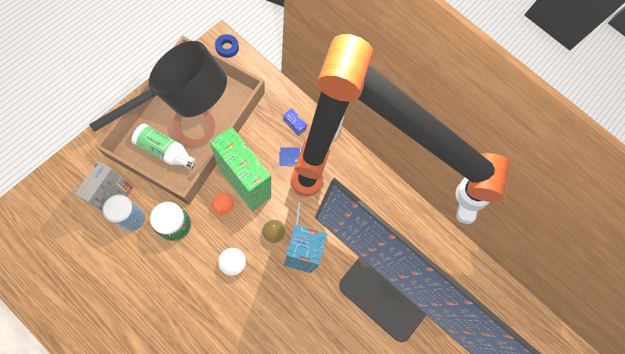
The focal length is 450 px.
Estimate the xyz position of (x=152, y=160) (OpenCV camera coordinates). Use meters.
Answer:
(-0.425, -0.044, 1.190)

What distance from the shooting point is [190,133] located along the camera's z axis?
122.1 centimetres

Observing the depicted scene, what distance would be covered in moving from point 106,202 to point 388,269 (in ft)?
2.16

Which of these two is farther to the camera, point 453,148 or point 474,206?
point 474,206

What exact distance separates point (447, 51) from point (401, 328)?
72.5cm

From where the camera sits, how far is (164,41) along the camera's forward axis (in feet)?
6.71

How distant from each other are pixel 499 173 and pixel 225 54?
0.84 metres

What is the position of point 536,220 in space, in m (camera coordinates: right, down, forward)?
(0.729, 0.142, 1.452)

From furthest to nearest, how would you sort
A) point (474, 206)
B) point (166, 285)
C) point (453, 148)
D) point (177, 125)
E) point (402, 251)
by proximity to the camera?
point (177, 125)
point (166, 285)
point (474, 206)
point (402, 251)
point (453, 148)

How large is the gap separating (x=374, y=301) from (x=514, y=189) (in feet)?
2.05

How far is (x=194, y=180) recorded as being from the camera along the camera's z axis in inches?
43.72

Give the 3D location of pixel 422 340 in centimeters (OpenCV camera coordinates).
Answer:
(27.6, 40.9, 112.0)

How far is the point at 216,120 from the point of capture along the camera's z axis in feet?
4.06

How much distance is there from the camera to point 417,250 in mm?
767

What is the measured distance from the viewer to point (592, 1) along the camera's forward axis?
197.5cm

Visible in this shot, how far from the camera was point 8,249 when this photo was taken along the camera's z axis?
43.11 inches

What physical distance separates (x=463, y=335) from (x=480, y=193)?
1.111 ft

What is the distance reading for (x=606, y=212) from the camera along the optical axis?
119.2 centimetres

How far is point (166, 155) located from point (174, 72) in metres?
0.23

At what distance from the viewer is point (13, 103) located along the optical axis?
6.217 feet

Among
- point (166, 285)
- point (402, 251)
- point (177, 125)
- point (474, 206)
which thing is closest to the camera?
point (402, 251)
